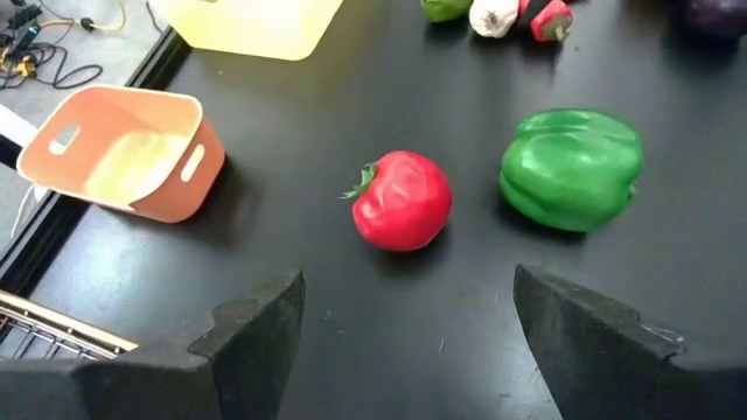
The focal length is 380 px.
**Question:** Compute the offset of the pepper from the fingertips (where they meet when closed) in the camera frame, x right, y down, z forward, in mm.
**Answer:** [105, -45, 113]

